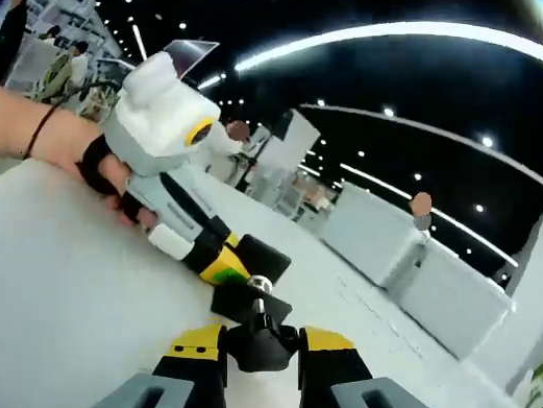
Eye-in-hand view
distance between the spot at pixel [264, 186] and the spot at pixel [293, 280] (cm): 387.1
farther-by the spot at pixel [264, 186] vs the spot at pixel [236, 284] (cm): 398.9
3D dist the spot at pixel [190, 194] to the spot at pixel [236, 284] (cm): 8.6
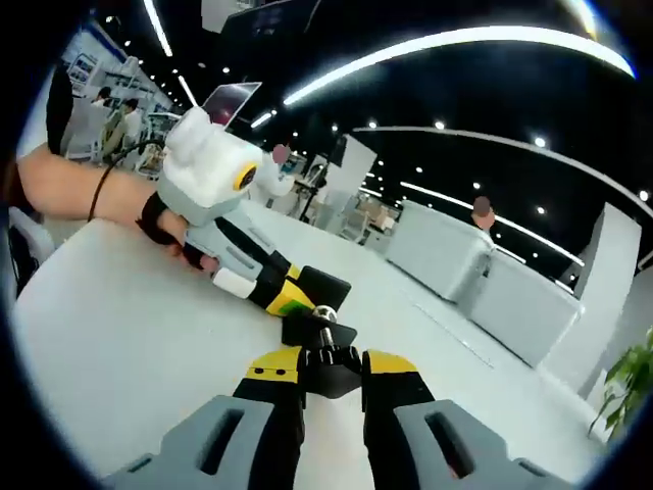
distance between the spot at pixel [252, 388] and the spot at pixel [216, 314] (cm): 9.7
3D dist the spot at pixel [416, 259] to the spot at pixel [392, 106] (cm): 347.3
